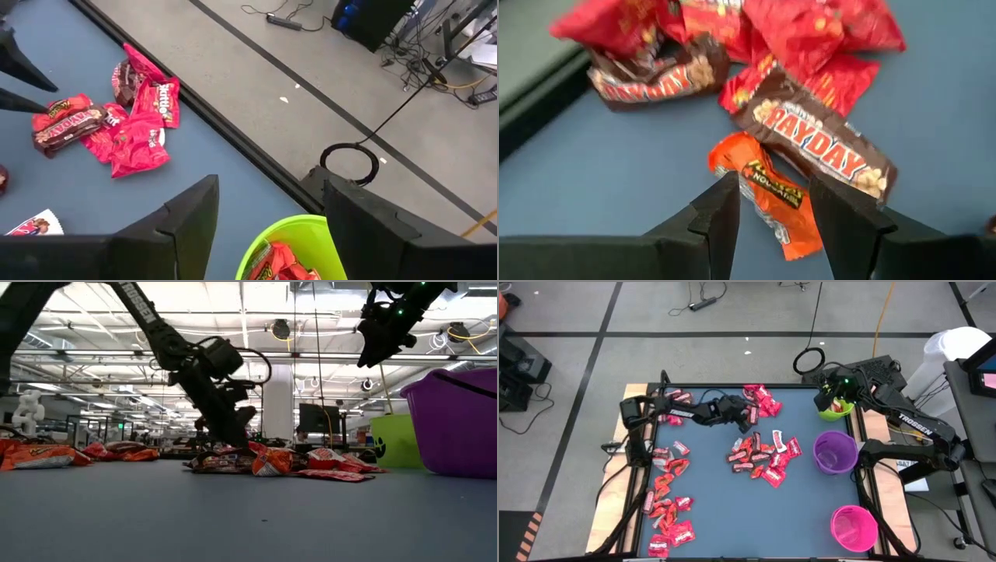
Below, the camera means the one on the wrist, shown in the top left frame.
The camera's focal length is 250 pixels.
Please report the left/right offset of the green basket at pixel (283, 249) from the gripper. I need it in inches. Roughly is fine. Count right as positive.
1
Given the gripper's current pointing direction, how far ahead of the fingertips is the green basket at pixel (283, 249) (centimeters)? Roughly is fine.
12
